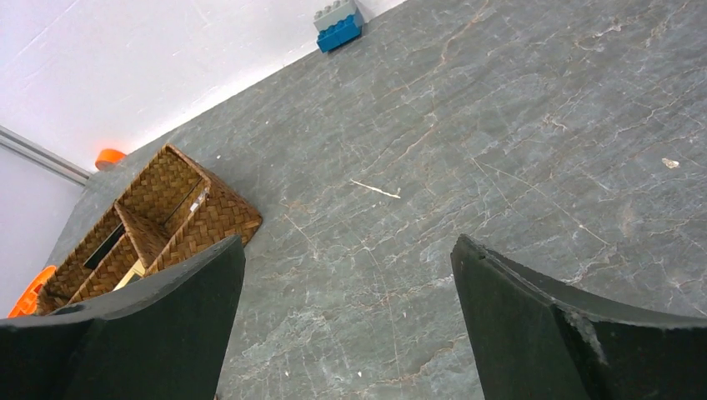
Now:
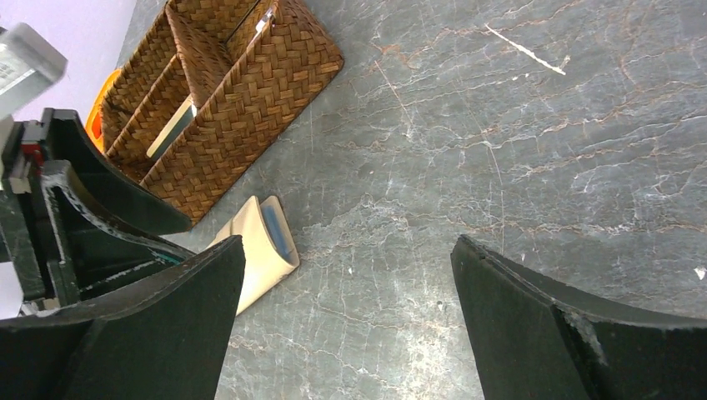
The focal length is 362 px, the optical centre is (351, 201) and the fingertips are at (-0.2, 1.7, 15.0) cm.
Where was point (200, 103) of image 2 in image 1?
[148, 264]
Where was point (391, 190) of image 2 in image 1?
[309, 298]
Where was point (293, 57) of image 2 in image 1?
[224, 219]
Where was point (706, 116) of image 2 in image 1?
[470, 204]
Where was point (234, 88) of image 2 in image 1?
[178, 247]
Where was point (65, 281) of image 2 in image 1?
out of view
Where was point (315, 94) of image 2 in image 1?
[243, 245]
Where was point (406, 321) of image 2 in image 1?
[337, 396]
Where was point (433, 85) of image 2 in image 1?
[326, 221]
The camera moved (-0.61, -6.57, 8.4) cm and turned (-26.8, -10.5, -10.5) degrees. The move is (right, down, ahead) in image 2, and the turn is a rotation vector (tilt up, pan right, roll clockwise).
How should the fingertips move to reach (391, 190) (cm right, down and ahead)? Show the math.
Match in image 1: (309, 298)
Lens distortion: small
Corrected for the turn = (309, 298) rotated by (26.8, 10.5, 10.5) degrees = (375, 123)
Disparity in y = 123 - 190 = -67 px
Pixels from centre = 123 - 201 = -78 px
Depth = (focal length * move down - pixels from centre * move ahead) / disparity = (362 * (-6.57) - (-78) * 8.4) / (-67) = (-2378.34 - (-655.2)) / (-67) = -1723.14 / (-67) = 25.7 cm
Right of the camera = (x - centre x) * depth / focal length = (391 - 351) * 25.7 / 362 = 2.8 cm
Down from the camera = (y - centre y) * depth / focal length = (190 - 201) * 25.7 / 362 = -0.8 cm
Offset = (right, down, depth) - fingertips = (2.8, -0.8, 25.7) - (-0.2, 1.7, 15.0) = (3.0, -2.5, 10.7) cm
Between the fingers? no
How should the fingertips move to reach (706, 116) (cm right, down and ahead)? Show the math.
Match in image 1: (470, 204)
Lens distortion: small
Corrected for the turn = (470, 204) rotated by (26.8, 10.5, 10.5) degrees = (582, 49)
Disparity in x = 582 - 706 = -124 px
Pixels from centre = 582 - 351 = 231 px
Depth = (focal length * move right - pixels from centre * move ahead) / disparity = (362 * (-0.61) - 231 * 8.4) / (-124) = (-220.82 - 1940.4) / (-124) = -2161.22 / (-124) = 17.4 cm
Right of the camera = (x - centre x) * depth / focal length = (706 - 351) * 17.4 / 362 = 17.1 cm
Down from the camera = (y - centre y) * depth / focal length = (116 - 201) * 17.4 / 362 = -4.1 cm
Offset = (right, down, depth) - fingertips = (17.1, -4.1, 17.4) - (-0.2, 1.7, 15.0) = (17.3, -5.8, 2.4) cm
Between the fingers? no
